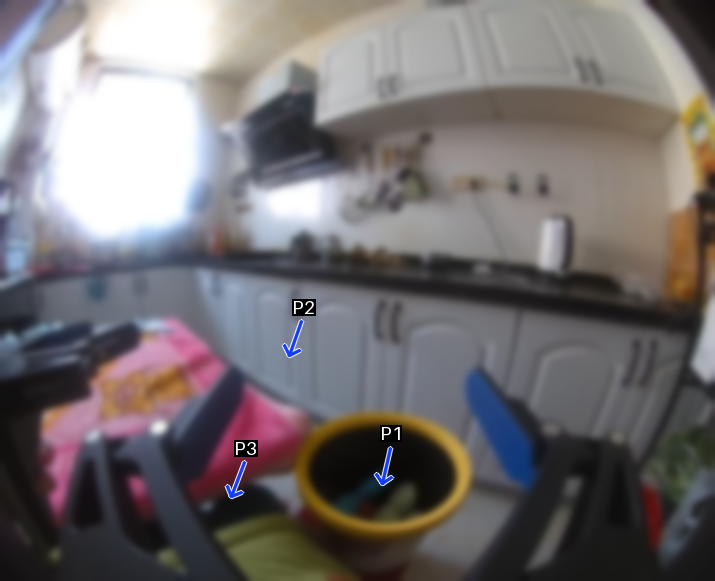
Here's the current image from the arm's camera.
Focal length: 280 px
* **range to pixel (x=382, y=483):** 464 millimetres
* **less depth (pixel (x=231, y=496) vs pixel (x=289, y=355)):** pixel (x=231, y=496)
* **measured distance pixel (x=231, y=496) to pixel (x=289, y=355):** 922 millimetres
